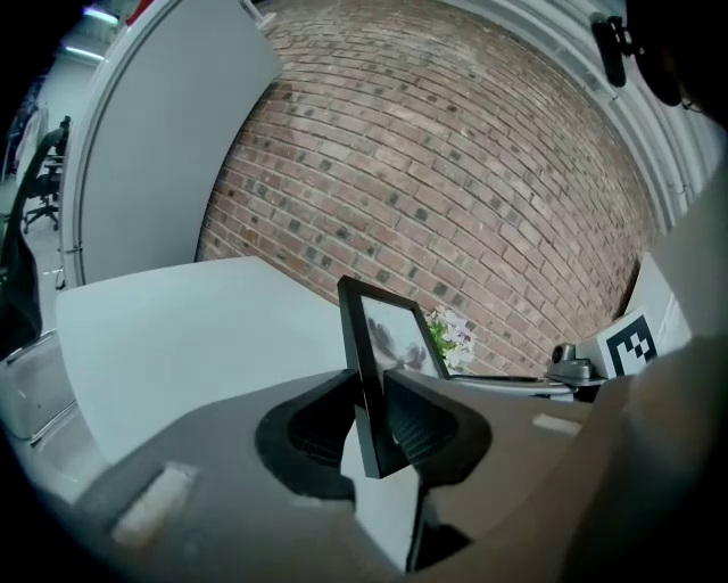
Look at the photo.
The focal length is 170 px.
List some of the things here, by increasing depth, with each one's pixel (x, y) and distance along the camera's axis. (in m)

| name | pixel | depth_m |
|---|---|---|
| white flower | [454, 356] | 0.392 |
| white flower | [452, 335] | 0.441 |
| white flower | [449, 317] | 0.473 |

